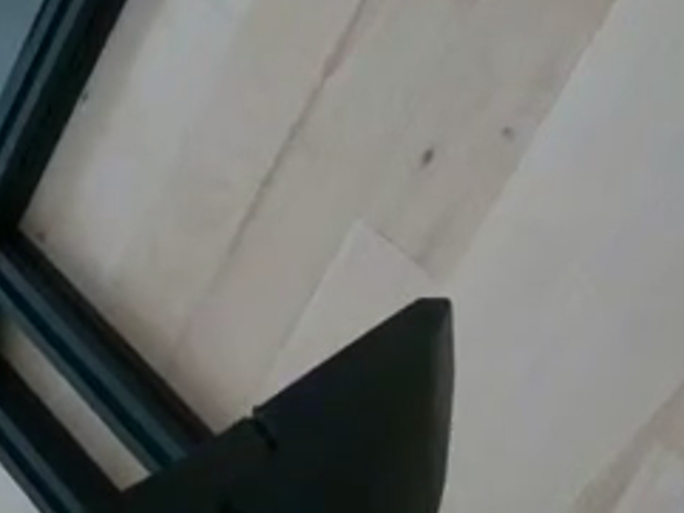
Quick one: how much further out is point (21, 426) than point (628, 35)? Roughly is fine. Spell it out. six inches
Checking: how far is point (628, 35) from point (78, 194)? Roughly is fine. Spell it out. eleven inches
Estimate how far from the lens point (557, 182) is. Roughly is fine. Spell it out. twelve inches
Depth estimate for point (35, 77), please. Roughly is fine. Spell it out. eighteen inches
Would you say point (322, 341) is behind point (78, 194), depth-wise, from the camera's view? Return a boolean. false
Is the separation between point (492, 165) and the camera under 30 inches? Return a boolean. true
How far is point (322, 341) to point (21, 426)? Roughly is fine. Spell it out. six inches
